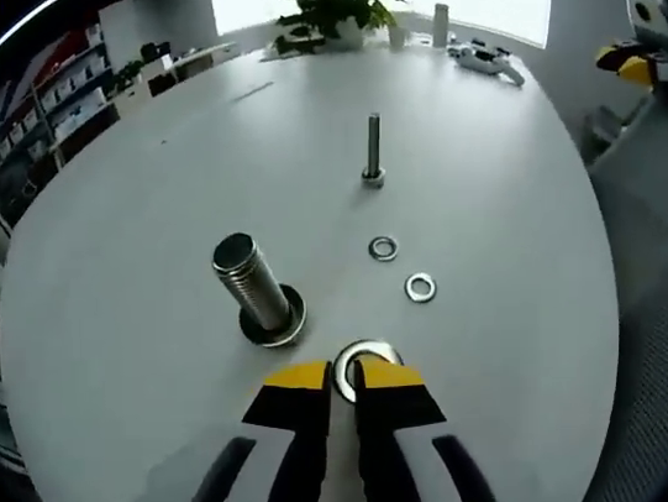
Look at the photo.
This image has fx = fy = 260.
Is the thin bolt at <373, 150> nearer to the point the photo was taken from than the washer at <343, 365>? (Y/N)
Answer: N
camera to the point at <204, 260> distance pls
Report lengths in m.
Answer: 0.176 m
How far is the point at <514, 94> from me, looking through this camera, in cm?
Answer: 39.9 cm
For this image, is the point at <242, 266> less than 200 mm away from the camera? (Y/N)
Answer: Y
